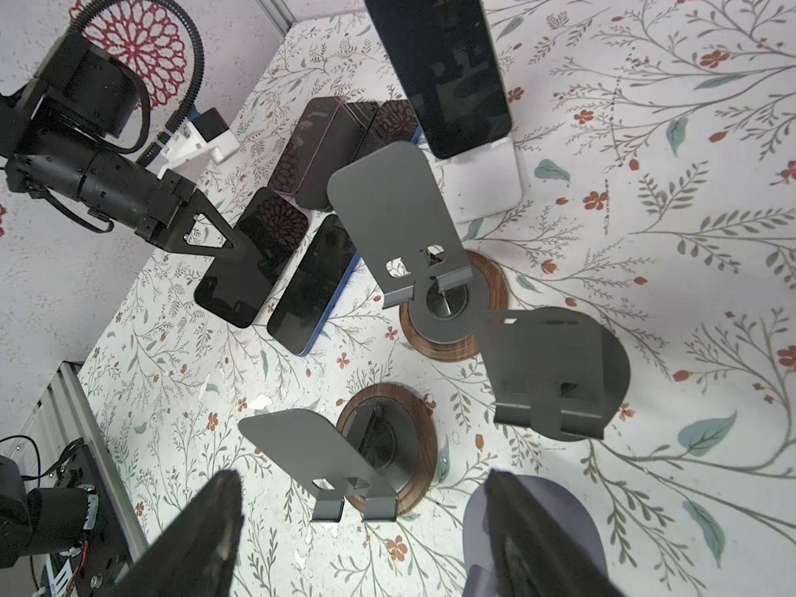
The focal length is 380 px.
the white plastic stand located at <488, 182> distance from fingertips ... 0.30m
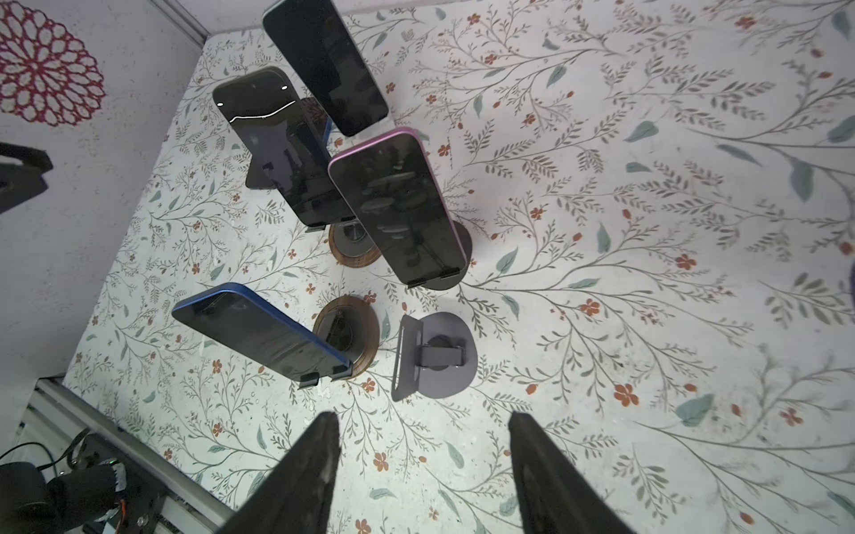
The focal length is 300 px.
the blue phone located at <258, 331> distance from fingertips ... 0.20m
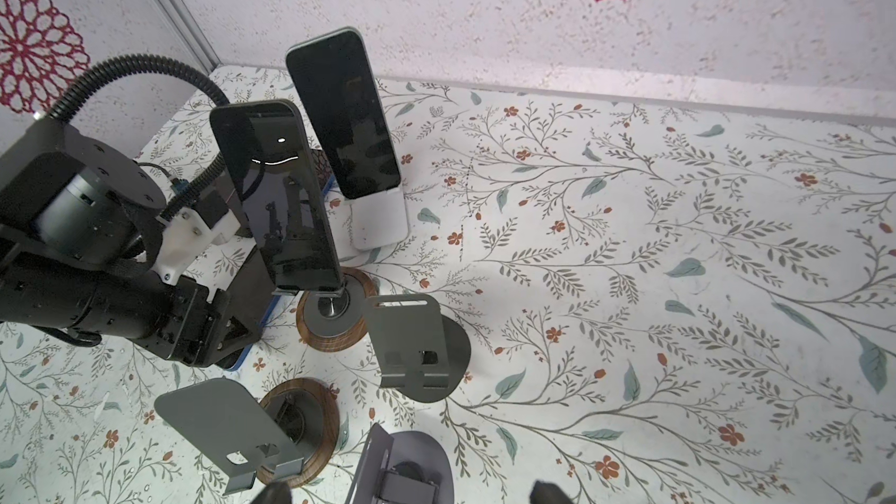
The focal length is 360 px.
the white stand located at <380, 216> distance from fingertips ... 0.36m
